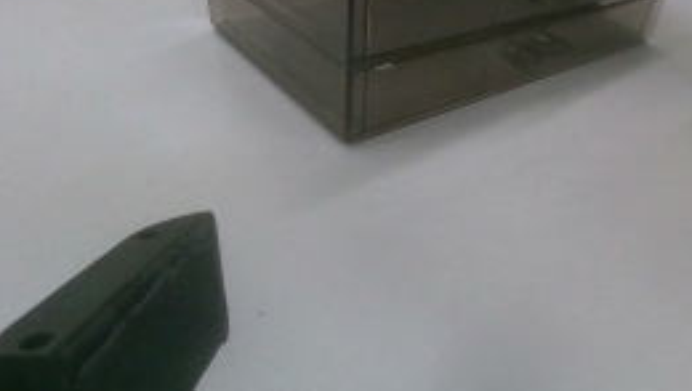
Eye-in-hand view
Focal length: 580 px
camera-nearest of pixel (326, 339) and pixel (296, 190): pixel (326, 339)
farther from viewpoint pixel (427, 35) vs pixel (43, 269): pixel (427, 35)
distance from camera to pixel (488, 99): 28.4 cm
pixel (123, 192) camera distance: 22.3 cm
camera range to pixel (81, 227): 20.8 cm
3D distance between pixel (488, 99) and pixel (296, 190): 11.6 cm
